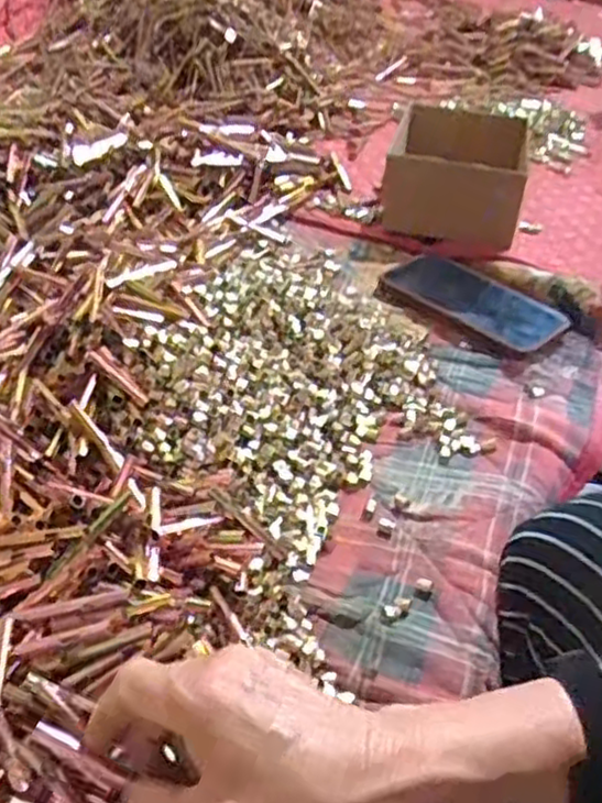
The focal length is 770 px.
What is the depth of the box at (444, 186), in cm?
74.6
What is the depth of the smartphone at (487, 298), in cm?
65.7
